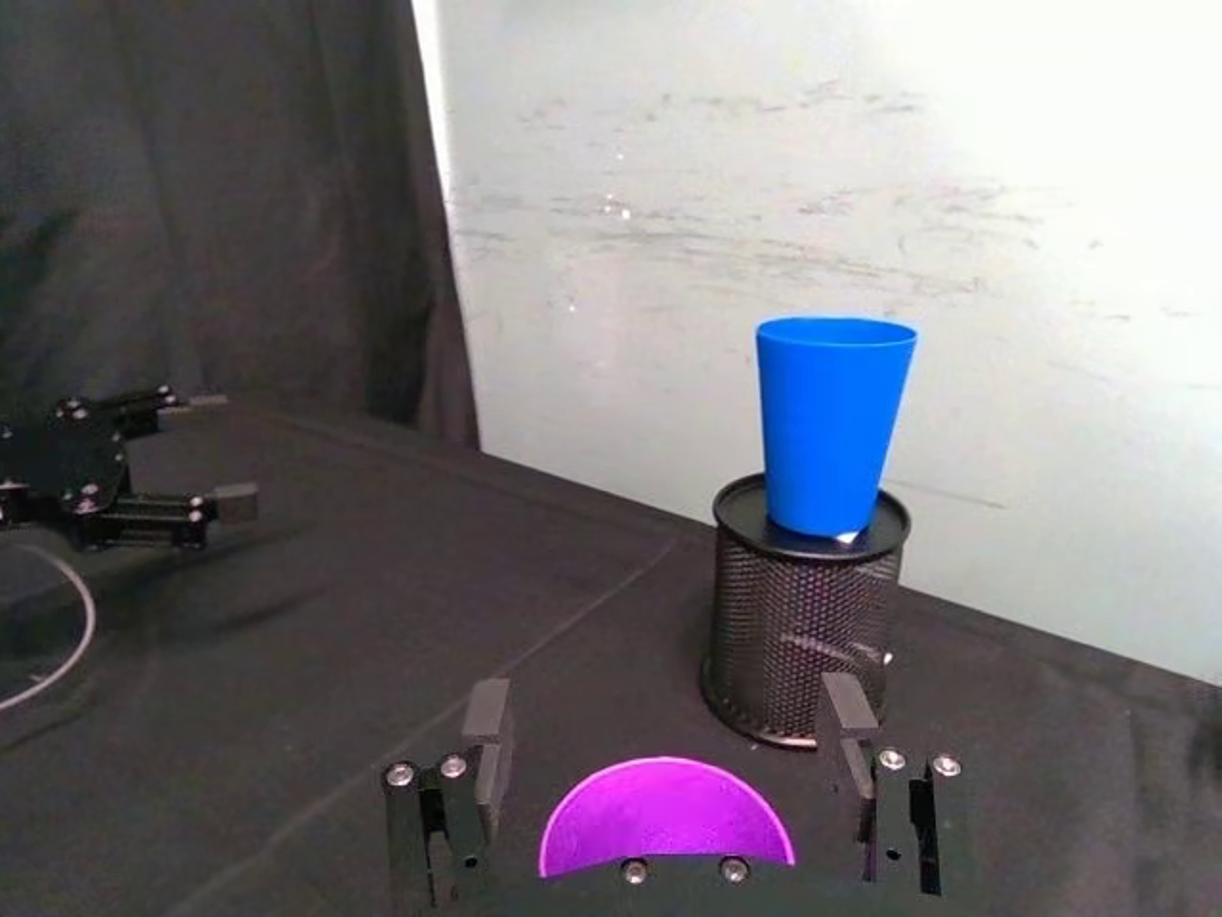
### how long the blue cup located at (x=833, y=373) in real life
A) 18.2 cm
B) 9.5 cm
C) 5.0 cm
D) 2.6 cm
B

